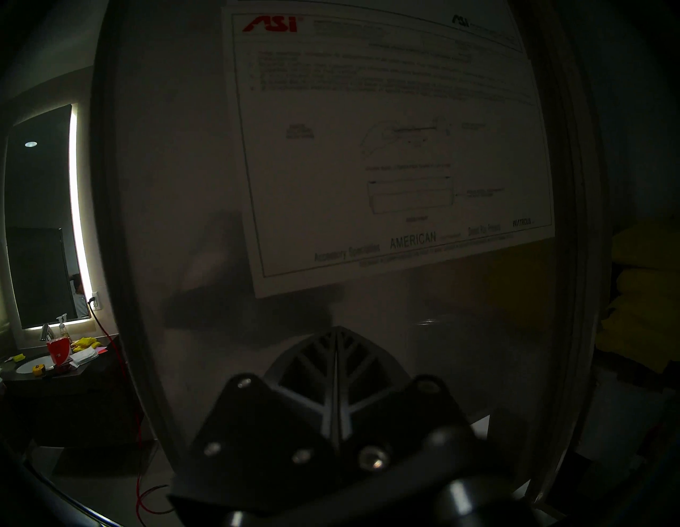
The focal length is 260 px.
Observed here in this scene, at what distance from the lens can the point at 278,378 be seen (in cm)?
8.3

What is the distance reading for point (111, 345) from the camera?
1.40m

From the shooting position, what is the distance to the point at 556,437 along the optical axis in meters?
0.20

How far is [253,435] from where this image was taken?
0.06 m

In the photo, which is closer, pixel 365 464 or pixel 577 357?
pixel 365 464

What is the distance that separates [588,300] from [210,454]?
10.63 inches

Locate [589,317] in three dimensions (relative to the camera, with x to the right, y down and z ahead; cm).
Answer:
(21.1, 4.7, 17.8)

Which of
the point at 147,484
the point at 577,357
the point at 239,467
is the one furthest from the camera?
the point at 147,484

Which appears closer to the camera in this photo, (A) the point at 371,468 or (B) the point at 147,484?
(A) the point at 371,468

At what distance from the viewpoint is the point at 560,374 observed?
0.21m

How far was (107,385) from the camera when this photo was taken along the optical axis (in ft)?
4.63

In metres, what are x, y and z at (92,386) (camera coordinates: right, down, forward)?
(-1.332, 0.685, 1.128)

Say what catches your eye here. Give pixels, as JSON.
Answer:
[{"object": "white instruction sheet", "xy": [386, 147]}]

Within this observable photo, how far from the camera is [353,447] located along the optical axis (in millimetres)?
53

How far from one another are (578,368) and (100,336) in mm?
2220

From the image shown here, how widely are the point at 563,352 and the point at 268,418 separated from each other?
27.7cm

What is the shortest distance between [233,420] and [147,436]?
245.9 cm

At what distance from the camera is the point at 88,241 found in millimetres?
1370
